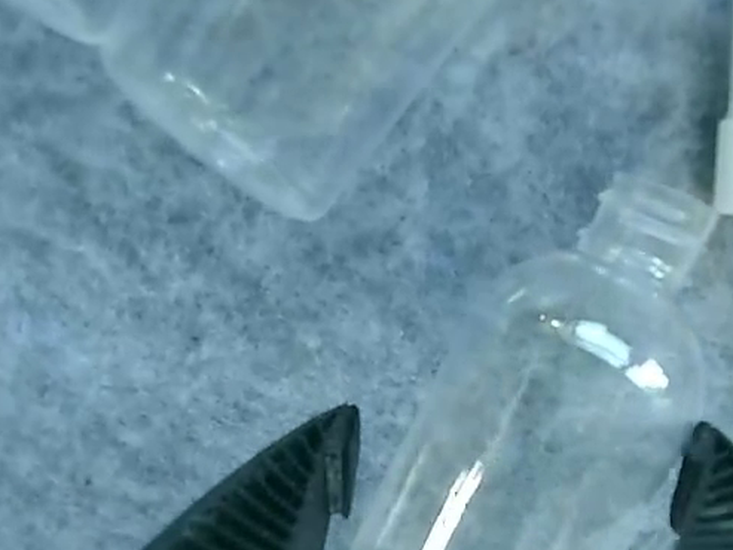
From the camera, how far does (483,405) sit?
0.132m

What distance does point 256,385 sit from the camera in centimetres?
13.7

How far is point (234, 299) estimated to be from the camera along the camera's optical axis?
13.5 centimetres

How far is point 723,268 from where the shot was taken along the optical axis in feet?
0.409

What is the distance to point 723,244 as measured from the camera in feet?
0.408

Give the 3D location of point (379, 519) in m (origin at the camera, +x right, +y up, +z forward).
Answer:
(0.003, -0.051, 0.137)

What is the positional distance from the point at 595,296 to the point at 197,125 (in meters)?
0.083

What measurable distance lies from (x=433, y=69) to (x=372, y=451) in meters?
0.076

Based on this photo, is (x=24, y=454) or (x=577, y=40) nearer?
(x=577, y=40)

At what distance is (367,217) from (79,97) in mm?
59

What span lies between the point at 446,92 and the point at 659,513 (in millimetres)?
94

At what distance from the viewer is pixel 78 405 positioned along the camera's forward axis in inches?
5.53

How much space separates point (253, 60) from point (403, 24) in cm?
2.9

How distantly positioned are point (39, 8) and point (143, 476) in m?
0.093

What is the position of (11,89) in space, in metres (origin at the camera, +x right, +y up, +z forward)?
(-0.067, 0.035, 0.134)

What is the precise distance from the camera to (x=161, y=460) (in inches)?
5.53

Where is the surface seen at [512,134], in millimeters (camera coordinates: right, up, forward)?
(27, 26, 126)

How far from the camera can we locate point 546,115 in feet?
0.409

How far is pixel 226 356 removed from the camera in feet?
0.448
